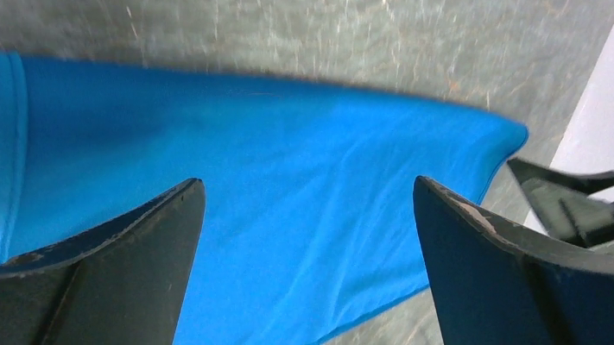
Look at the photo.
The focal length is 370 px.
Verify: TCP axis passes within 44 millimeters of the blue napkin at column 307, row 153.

No.

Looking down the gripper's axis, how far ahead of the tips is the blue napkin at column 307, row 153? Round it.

6 centimeters.

